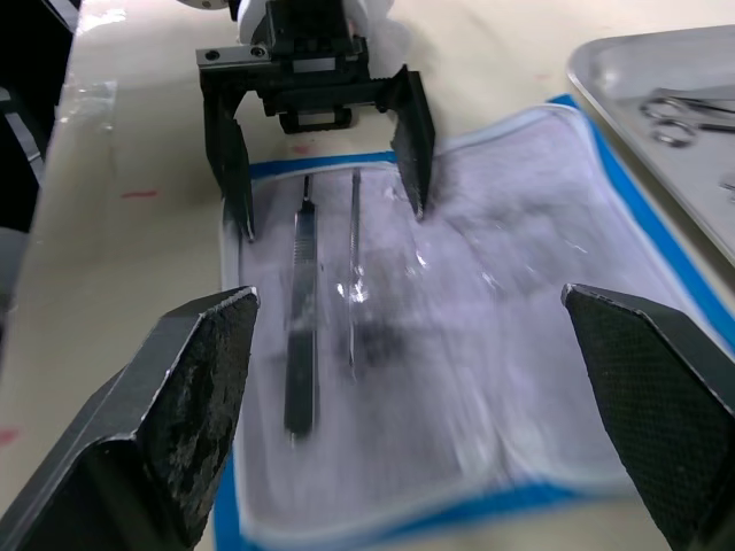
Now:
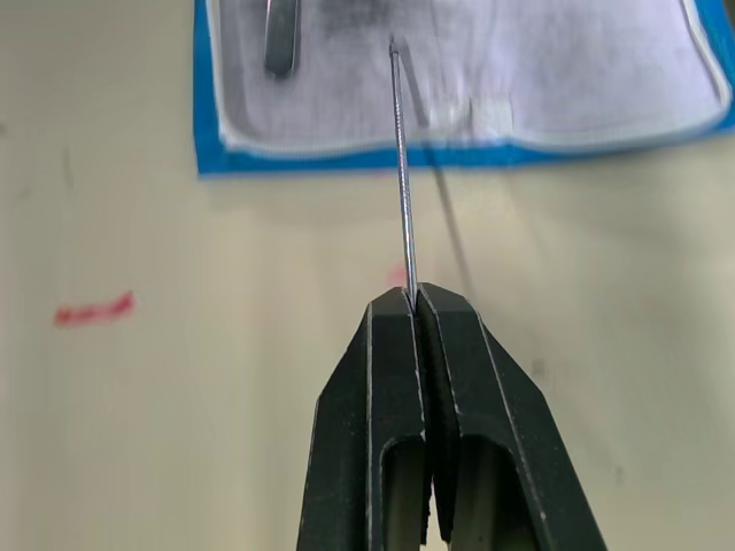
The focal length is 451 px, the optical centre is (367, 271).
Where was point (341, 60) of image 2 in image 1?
[361, 407]
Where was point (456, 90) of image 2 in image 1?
[482, 425]
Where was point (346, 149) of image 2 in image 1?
[375, 516]
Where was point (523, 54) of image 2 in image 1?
[542, 372]
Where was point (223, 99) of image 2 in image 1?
[244, 466]
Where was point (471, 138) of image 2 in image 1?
[508, 480]
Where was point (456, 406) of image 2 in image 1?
on the gripper
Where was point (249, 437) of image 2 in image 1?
out of view
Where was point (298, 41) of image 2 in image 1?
[316, 393]
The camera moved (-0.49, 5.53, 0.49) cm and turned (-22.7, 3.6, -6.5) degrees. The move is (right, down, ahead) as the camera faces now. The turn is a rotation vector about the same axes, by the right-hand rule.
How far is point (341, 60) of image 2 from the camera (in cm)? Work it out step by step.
Match in image 1: (361, 407)
Lens distortion: small
Corrected for the turn = (361, 407) rotated by (22.7, -3.6, 6.5) degrees = (328, 222)
Disparity in y = 222 - 60 = 162 px
Pixels from centre = 222 - 271 = -49 px
Depth = (focal length * move down - pixels from centre * move ahead) / disparity = (451 * 5.53 - (-49) * 0.49) / 162 = (2494.03 - (-24.01)) / 162 = 2518.04 / 162 = 15.5 cm
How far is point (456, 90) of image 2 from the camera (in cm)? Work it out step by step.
Match in image 1: (482, 425)
Lens distortion: small
Corrected for the turn = (482, 425) rotated by (22.7, -3.6, 6.5) degrees = (439, 250)
Disparity in y = 250 - 90 = 160 px
Pixels from centre = 250 - 271 = -21 px
Depth = (focal length * move down - pixels from centre * move ahead) / disparity = (451 * 5.53 - (-21) * 0.49) / 160 = (2494.03 - (-10.29)) / 160 = 2504.32 / 160 = 15.7 cm
